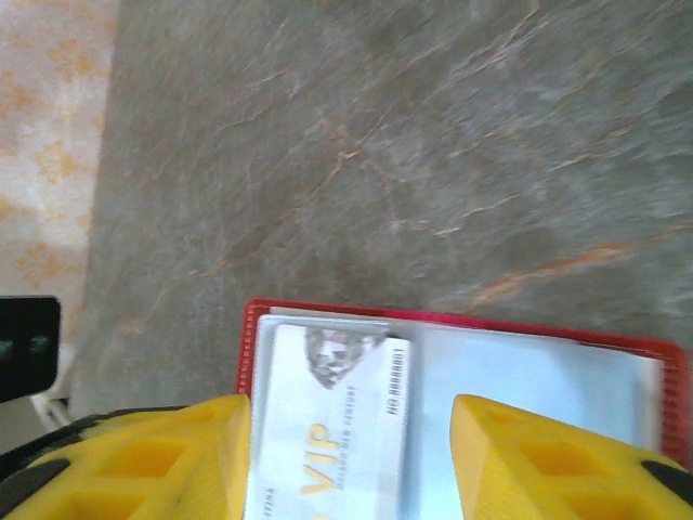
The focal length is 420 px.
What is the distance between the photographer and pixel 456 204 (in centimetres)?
16.8

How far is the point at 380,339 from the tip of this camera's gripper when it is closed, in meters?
0.065

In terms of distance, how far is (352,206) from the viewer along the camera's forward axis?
0.208 metres

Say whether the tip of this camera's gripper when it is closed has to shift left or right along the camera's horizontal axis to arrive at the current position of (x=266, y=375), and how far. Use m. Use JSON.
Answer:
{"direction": "left", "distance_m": 0.033}

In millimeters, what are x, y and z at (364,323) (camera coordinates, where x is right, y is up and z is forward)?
(5, -26, 162)

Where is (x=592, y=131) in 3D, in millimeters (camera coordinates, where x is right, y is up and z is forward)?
(78, 40, 135)

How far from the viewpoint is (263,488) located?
6.29 inches

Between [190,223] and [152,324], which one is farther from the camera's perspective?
[152,324]

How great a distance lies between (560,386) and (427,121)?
0.116m

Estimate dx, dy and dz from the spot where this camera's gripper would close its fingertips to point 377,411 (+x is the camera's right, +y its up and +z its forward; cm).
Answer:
(0.9, -2.1, 6.1)

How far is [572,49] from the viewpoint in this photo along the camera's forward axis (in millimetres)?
143

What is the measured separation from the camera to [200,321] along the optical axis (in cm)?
30.1

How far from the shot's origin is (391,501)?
0.495 ft

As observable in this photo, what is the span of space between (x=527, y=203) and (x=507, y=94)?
0.043 m

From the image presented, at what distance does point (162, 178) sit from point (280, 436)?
0.975 ft

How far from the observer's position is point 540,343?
131 millimetres

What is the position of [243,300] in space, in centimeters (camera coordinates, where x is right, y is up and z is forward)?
(-6.8, -2.8, 26.7)

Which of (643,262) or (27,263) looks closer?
(643,262)

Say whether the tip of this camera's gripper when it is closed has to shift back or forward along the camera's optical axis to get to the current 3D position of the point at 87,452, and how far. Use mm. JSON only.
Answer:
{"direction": "back", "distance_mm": 27}

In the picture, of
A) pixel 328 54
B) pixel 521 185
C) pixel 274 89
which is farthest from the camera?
pixel 274 89

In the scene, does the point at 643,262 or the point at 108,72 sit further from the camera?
the point at 108,72

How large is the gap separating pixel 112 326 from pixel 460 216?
1.323 ft

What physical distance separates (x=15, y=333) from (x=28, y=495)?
150 millimetres

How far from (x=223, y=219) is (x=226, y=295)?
0.054m

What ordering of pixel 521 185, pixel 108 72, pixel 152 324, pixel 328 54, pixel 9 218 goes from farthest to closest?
pixel 108 72
pixel 9 218
pixel 152 324
pixel 328 54
pixel 521 185

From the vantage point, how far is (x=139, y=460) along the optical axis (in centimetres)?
7.2

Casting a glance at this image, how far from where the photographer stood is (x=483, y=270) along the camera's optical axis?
6.17 inches
